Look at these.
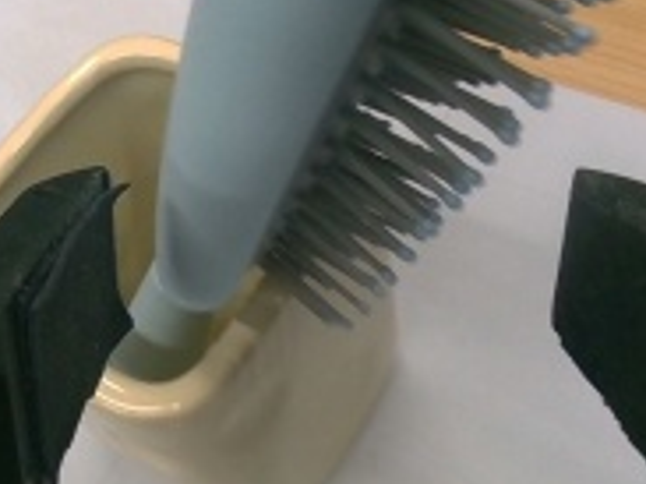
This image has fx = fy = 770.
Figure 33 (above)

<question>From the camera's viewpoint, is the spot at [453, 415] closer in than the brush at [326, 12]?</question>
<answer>No</answer>
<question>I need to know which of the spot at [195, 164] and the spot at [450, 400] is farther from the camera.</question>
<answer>I'd go with the spot at [450, 400].</answer>
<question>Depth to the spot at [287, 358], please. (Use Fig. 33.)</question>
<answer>153mm from the camera.</answer>
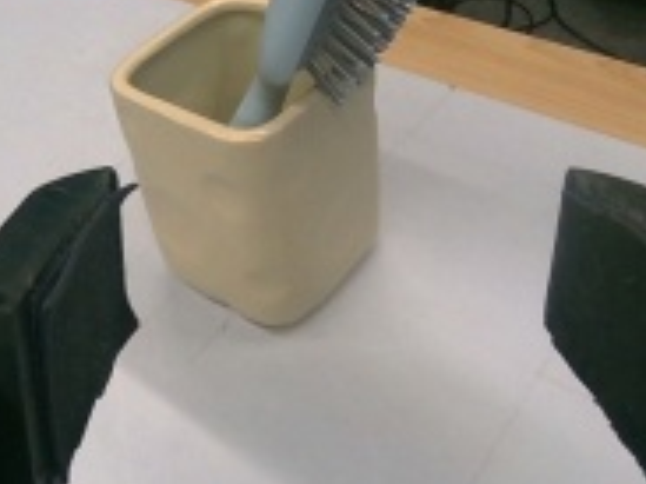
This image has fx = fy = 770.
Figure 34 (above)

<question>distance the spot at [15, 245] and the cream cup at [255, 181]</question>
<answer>Straight line: 181mm.</answer>
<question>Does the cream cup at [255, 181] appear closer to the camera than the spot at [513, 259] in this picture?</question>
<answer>Yes</answer>
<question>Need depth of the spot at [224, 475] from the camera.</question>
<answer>It's 284mm away.</answer>
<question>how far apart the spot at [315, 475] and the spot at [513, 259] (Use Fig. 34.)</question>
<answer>It's about 133mm.</answer>
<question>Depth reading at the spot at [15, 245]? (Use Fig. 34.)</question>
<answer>The depth is 80mm.</answer>
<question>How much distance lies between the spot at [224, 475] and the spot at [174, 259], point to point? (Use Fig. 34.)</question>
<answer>About 95mm.</answer>
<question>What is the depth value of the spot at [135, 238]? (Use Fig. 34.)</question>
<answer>372mm or so.</answer>
